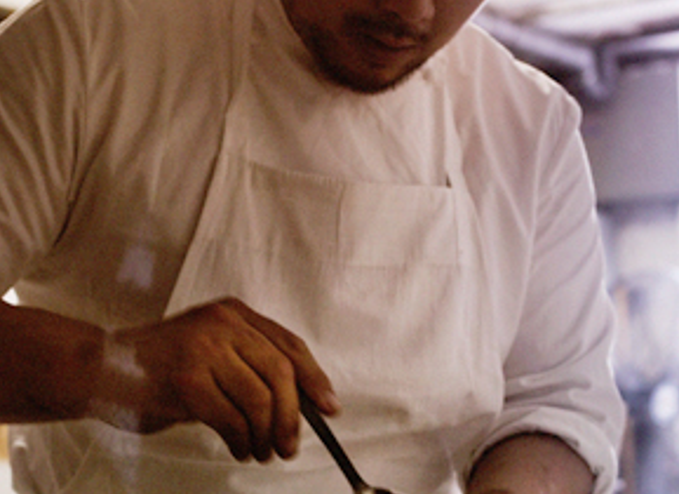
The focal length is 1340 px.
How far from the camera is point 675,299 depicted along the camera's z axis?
19.9ft

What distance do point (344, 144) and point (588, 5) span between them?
4570mm

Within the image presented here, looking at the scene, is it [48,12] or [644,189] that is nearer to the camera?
[48,12]

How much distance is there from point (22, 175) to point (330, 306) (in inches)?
11.6

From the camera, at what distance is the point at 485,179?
1362 millimetres

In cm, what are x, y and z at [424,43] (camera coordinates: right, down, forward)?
(7, -18, 118)

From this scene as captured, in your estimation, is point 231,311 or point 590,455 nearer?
point 231,311

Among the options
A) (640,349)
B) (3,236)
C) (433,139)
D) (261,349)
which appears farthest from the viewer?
(640,349)

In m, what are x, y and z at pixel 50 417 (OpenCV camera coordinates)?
(-0.20, 0.12, 0.96)

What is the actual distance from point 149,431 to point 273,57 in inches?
17.3

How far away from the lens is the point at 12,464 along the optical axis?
133 centimetres

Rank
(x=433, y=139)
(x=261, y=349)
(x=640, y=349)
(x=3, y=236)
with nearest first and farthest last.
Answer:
(x=261, y=349) < (x=3, y=236) < (x=433, y=139) < (x=640, y=349)

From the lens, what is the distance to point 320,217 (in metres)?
1.24

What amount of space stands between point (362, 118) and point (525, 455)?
354mm

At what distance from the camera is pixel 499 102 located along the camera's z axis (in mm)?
1406

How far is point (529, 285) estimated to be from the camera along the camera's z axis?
4.68 feet

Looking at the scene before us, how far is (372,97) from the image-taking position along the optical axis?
1.30 meters

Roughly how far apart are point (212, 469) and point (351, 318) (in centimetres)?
19

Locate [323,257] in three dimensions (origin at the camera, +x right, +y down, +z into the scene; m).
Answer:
(-0.01, 0.01, 1.23)

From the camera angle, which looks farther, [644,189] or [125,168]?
[644,189]

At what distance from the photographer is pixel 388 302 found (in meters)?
1.24

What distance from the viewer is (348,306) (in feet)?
4.03

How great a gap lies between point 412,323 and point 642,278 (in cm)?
513
